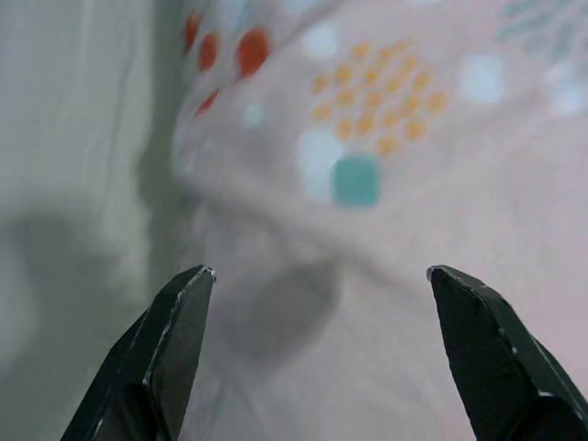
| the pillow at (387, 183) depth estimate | 148 mm |
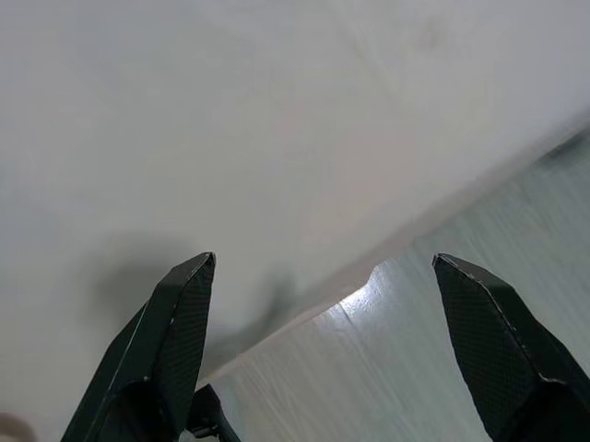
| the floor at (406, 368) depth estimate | 704 mm |
